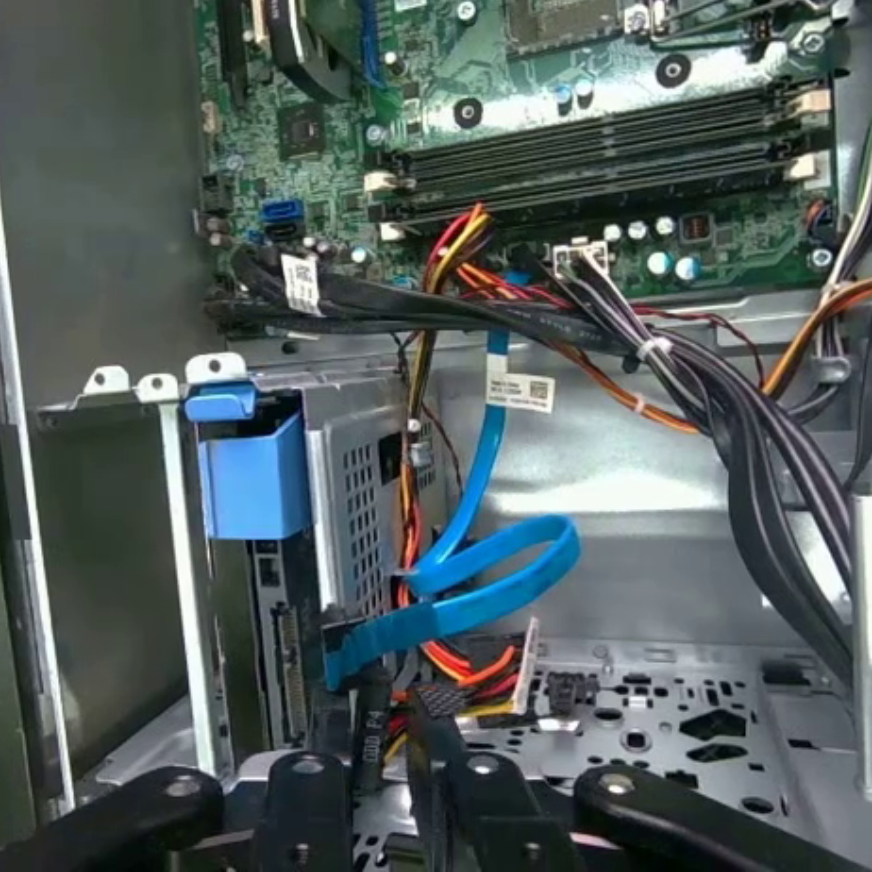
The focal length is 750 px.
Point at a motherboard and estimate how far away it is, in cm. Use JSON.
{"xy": [382, 99], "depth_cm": 30.9}
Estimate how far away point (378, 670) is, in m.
0.159
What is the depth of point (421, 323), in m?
0.248
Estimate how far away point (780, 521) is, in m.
0.182
